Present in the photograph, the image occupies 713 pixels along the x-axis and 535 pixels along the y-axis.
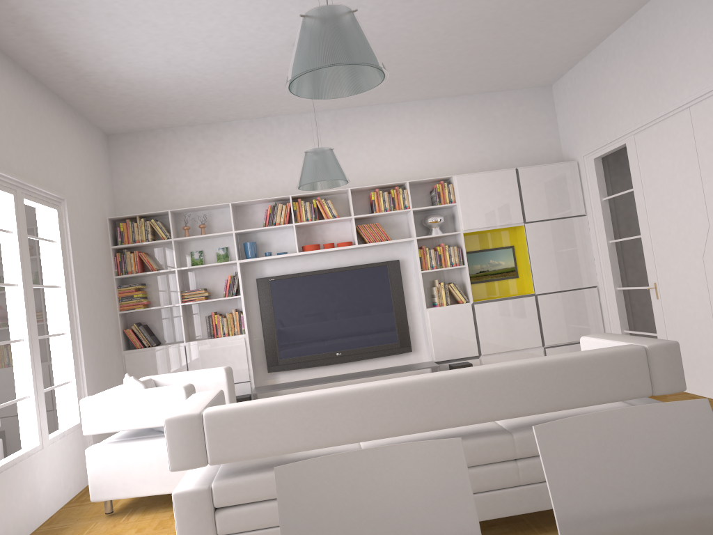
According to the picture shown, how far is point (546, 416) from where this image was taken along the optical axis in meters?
3.29

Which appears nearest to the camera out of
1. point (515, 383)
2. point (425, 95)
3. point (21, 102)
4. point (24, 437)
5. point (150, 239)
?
point (515, 383)

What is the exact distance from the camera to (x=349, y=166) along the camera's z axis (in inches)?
290

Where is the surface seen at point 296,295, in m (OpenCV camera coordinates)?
(-0.68, 0.47, 7.03)

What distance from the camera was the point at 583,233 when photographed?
7.12 metres

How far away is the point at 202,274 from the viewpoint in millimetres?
7050

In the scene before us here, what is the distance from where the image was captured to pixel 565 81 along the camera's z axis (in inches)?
286

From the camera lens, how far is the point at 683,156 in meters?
5.25

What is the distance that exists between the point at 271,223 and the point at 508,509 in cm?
453

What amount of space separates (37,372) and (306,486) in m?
3.81

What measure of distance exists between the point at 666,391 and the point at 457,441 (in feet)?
6.83

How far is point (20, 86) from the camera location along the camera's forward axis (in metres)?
4.94

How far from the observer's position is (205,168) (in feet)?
23.7

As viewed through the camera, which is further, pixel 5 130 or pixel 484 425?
pixel 5 130

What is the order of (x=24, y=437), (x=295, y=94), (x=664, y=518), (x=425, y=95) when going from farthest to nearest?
(x=425, y=95), (x=24, y=437), (x=295, y=94), (x=664, y=518)

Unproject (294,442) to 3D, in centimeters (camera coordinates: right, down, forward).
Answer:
(-30, 90, 298)

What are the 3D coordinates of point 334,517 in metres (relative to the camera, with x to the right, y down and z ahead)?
(-0.05, 0.64, 1.49)

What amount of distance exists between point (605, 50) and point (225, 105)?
157 inches

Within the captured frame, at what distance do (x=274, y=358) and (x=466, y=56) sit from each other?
383 cm

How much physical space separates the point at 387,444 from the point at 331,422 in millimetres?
368

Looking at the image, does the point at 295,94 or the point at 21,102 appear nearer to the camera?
the point at 295,94

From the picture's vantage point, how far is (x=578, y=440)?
5.19 ft

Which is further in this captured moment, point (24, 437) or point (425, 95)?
point (425, 95)
